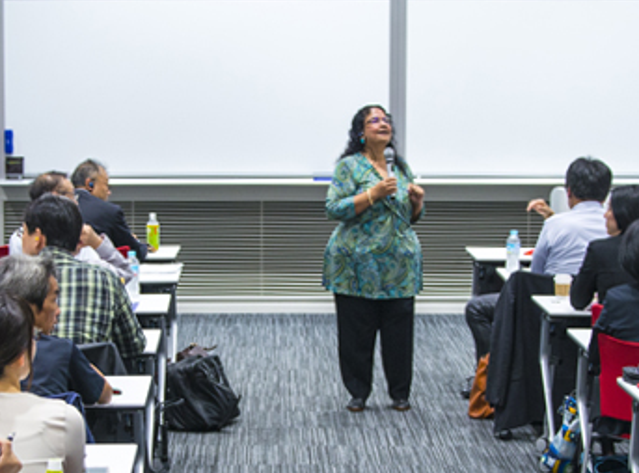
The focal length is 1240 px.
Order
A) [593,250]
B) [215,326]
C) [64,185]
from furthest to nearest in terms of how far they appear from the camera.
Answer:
1. [215,326]
2. [64,185]
3. [593,250]

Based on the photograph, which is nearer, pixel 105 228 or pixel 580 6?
pixel 105 228

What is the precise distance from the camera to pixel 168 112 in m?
9.05

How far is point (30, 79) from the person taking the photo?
8940mm

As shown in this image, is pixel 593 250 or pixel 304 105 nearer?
pixel 593 250

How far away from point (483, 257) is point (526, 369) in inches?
47.5

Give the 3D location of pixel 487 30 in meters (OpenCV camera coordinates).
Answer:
(1.20, -1.47, 9.06)

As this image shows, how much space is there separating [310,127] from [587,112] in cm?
200

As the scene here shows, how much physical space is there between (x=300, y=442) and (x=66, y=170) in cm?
388

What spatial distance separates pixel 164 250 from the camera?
775 cm

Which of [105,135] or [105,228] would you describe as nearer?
[105,228]

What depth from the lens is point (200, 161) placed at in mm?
9111

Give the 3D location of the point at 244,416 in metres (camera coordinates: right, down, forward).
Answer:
(-0.39, 0.93, 6.38)

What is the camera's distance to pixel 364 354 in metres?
6.40

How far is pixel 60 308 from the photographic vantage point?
4373 millimetres

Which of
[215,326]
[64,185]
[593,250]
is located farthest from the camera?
[215,326]

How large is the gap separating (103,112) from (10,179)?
823 mm

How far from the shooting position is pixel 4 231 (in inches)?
356

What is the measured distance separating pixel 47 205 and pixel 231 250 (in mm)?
4788

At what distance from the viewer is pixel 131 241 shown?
6900mm

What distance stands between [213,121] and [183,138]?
25 centimetres

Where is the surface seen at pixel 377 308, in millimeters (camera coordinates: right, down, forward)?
(294, 366, 6328)

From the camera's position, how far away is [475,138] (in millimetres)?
9104
